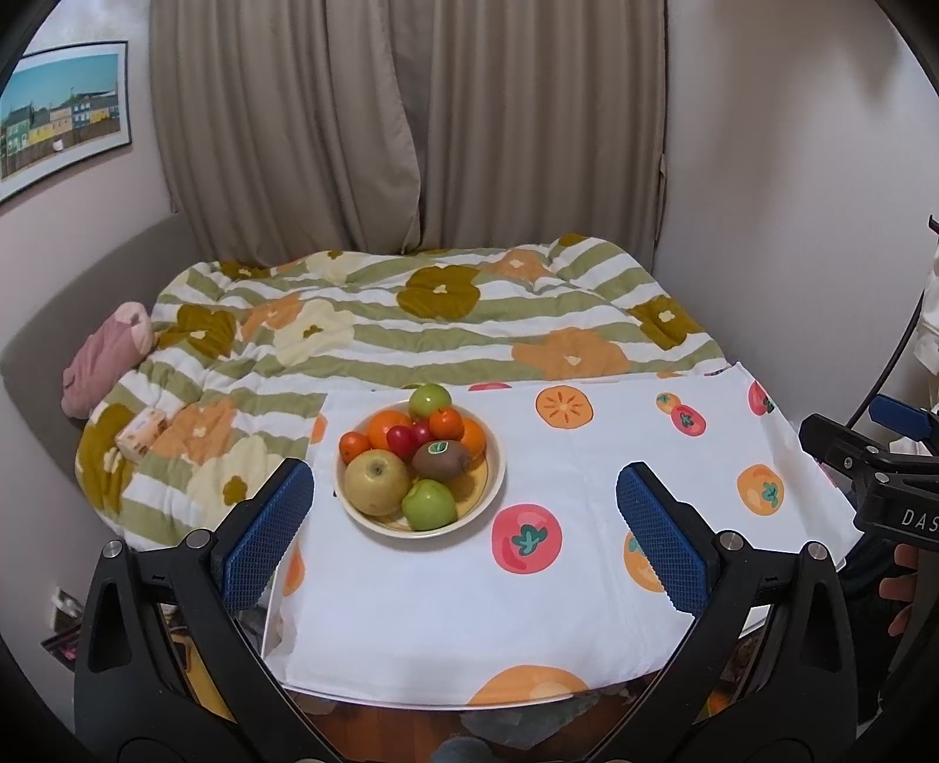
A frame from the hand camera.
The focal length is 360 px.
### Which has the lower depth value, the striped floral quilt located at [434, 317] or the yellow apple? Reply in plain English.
Should be the yellow apple.

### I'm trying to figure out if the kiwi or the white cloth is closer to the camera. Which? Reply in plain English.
The kiwi, by the look of it.

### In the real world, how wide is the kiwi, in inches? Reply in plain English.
About 2.0 in across.

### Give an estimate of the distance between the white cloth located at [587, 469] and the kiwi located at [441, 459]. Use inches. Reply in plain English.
I get 7.3 in.

